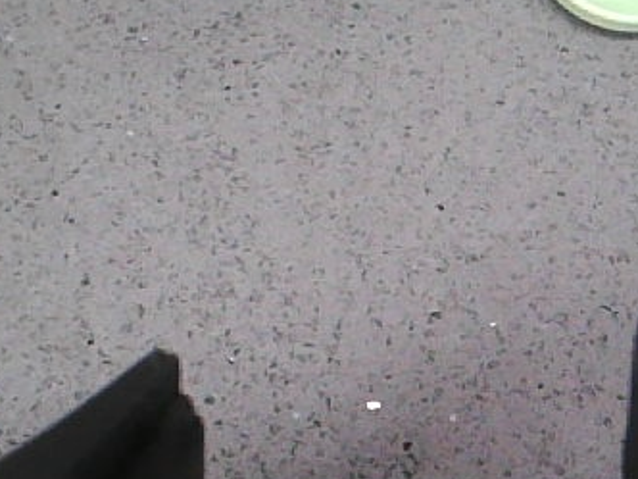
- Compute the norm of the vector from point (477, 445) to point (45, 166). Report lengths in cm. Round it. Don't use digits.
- sixteen centimetres
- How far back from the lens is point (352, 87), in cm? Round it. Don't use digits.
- thirty-three centimetres
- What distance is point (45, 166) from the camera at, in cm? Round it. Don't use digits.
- thirty-two centimetres
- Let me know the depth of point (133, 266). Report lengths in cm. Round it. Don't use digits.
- thirty centimetres
